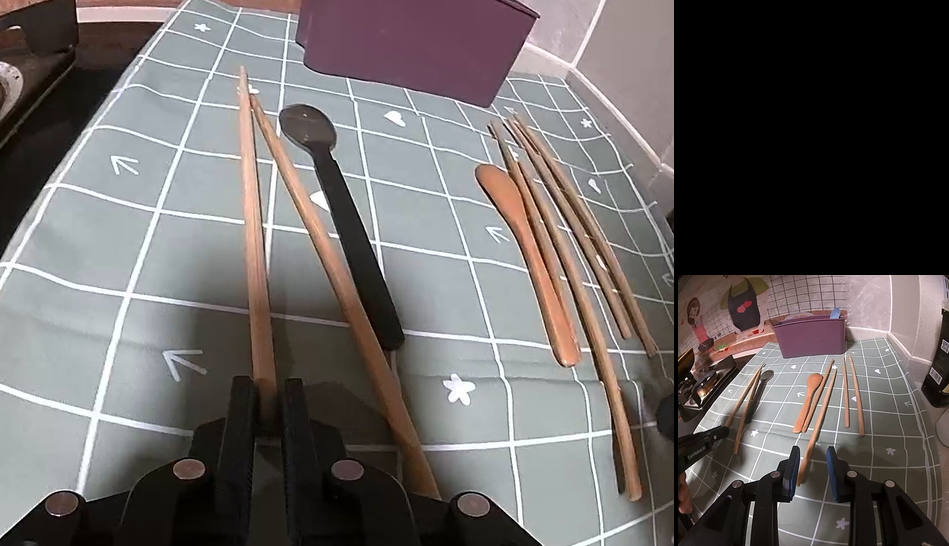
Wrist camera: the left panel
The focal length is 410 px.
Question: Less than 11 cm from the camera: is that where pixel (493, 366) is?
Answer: no

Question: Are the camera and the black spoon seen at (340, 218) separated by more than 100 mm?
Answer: yes

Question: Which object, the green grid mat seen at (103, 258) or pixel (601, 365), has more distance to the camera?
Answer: pixel (601, 365)

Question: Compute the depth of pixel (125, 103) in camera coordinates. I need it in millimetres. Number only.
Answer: 198

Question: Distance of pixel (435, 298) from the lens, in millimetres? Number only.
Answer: 176

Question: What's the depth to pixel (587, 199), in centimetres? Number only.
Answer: 29.3

